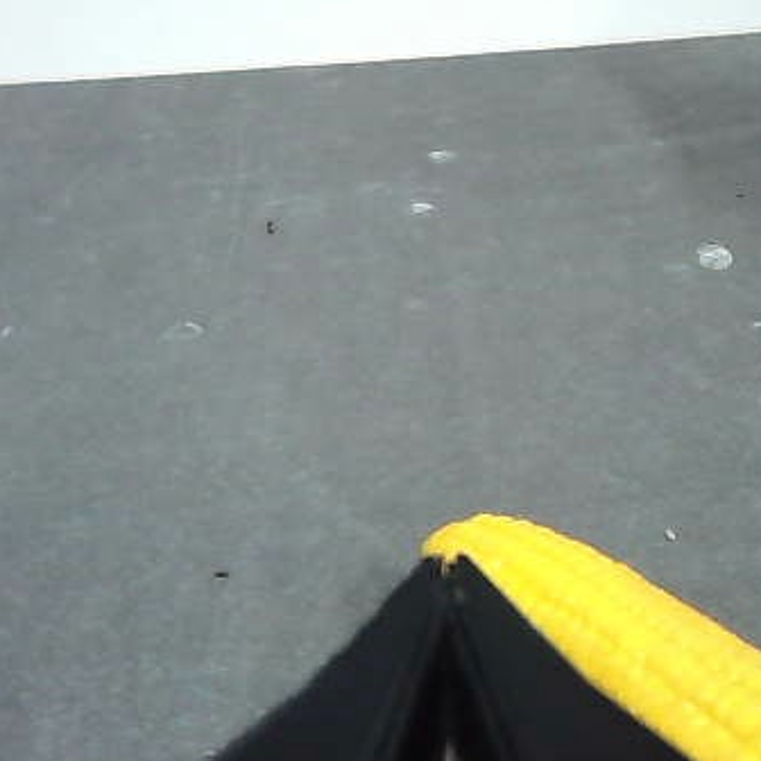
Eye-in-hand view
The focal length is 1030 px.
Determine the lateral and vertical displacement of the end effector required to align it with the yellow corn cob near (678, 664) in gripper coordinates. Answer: 4.7 cm to the right; 5.9 cm down
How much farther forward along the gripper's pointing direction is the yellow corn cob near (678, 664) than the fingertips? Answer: roughly 7.4 cm
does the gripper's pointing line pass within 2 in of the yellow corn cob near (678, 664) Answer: no
